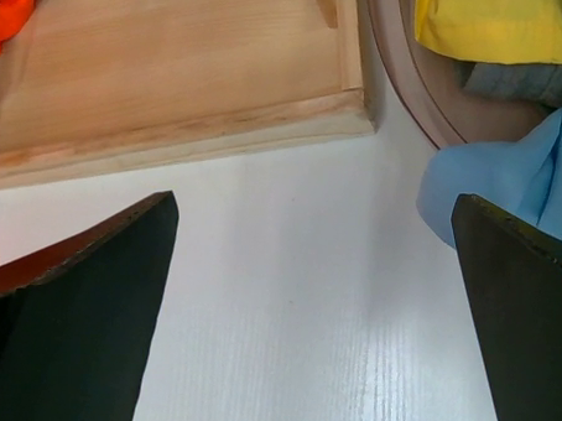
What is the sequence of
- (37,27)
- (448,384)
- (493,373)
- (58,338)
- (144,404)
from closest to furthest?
(58,338) → (493,373) → (448,384) → (144,404) → (37,27)

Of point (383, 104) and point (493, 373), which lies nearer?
point (493, 373)

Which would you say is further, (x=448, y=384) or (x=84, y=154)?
(x=84, y=154)

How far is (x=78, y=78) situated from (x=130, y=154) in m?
0.14

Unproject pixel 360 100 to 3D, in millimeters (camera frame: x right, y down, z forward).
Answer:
(54, -76, 312)

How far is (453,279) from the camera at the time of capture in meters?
0.33

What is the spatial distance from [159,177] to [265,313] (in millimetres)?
155

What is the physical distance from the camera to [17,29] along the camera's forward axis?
1.671ft

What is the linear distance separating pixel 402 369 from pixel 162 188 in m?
0.25

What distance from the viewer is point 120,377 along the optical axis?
11.1 cm

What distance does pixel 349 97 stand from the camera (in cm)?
31.5

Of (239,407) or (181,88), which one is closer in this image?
(239,407)

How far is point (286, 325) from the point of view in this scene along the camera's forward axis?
361 millimetres

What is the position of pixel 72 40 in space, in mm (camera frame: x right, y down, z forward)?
(-215, -176, 484)

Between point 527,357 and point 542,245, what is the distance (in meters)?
0.02

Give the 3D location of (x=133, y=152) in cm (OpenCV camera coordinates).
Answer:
(-11.8, -4.8, 38.2)

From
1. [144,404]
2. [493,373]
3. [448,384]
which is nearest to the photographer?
[493,373]

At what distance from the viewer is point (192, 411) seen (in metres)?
0.37

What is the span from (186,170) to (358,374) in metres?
0.22

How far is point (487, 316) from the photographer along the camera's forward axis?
0.384 ft

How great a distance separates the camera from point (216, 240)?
0.39m

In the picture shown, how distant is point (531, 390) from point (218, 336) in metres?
0.31

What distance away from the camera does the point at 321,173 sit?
372mm
